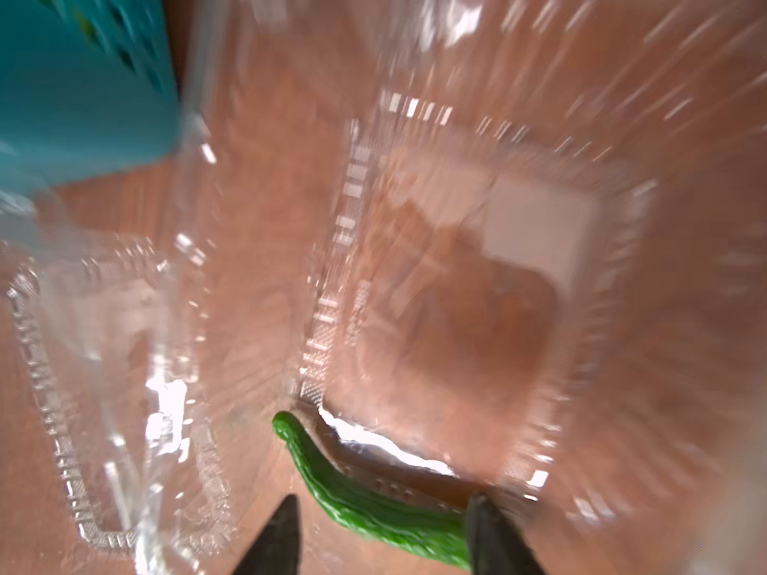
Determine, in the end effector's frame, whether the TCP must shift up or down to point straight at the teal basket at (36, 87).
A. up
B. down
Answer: A
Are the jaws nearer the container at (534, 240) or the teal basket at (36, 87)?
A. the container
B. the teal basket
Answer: A
